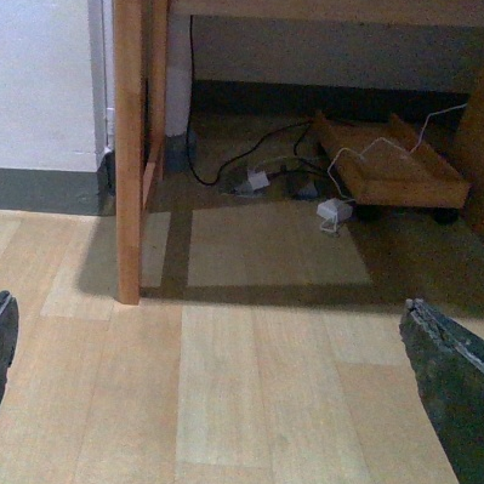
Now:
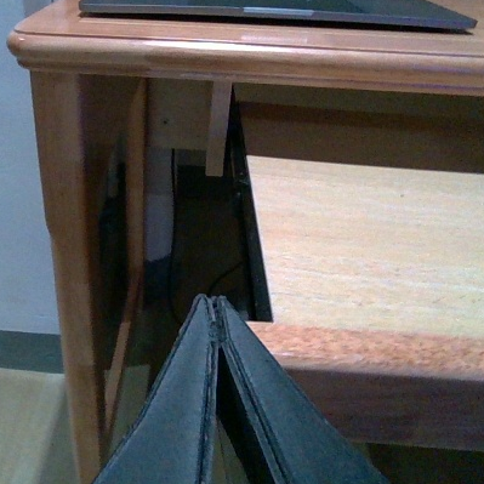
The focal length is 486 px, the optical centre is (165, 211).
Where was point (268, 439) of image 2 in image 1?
on the gripper
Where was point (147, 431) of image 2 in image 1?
on the gripper
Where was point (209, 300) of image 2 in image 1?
on the gripper
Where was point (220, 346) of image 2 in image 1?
on the gripper
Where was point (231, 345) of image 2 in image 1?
on the gripper
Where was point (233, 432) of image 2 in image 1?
on the gripper
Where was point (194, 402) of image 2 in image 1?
on the gripper
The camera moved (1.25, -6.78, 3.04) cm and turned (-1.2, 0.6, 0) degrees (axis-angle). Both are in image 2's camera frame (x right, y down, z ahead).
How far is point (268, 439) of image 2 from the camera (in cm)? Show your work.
Match in image 1: it moves with the camera, so can't triangulate
Estimated depth ≈ 6.4 cm
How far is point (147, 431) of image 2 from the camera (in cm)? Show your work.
Match in image 1: it moves with the camera, so can't triangulate
Estimated depth ≈ 6.4 cm
